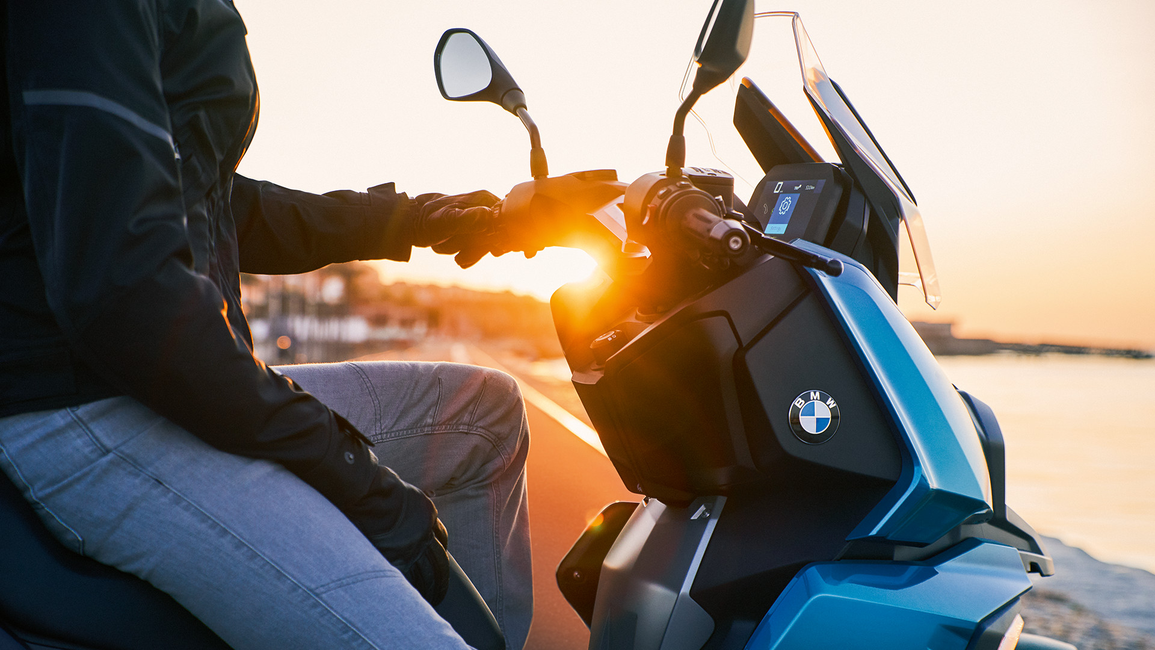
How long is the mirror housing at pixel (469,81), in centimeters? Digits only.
27.3
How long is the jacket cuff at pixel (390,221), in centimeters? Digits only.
13.2
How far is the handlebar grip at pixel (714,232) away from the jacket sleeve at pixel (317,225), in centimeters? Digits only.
74.1
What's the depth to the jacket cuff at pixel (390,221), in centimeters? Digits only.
142.8
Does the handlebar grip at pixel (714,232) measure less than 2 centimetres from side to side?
no
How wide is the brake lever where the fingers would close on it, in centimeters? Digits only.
1.7
